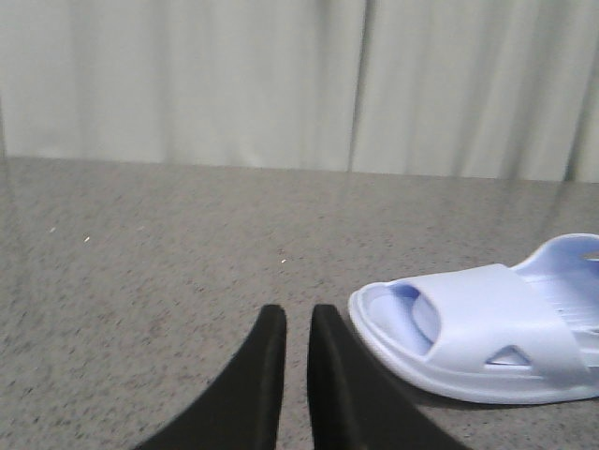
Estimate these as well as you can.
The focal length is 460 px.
Operator: Give me the depth of pixel <345, 171>. [millimetres] Digits only.
Robot: 666
Operator: Depth to pixel <564, 385>, please. [millimetres] Digits only.
Robot: 289
Operator: So how far away from us is pixel <61, 120> in this picture? [millimetres] Digits only.
Robot: 538
Operator: How far into the scene is pixel <226, 142>, counting from the camera? [millimetres] Digits only.
Robot: 609
Operator: For this image, determine the depth of pixel <147, 289>. [millimetres] Digits only.
Robot: 348
